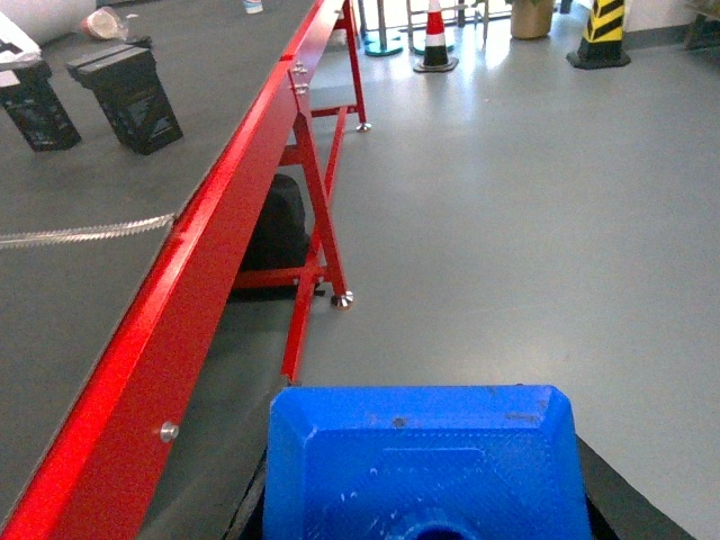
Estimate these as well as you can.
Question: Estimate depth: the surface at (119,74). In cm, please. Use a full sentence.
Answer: From where the picture was taken, the surface at (119,74) is about 62.4 centimetres away.

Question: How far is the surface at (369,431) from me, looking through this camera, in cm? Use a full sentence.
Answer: The surface at (369,431) sits 6.2 centimetres from the camera.

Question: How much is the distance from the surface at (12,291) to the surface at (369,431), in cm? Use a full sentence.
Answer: The surface at (12,291) and the surface at (369,431) are 57.1 centimetres apart.

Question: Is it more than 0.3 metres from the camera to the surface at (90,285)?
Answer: Yes.

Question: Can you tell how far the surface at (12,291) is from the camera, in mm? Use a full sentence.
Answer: The distance from the camera to the surface at (12,291) is 485 millimetres.

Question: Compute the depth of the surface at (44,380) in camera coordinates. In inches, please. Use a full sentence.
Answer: In this image, the depth of the surface at (44,380) is roughly 14.9 inches.

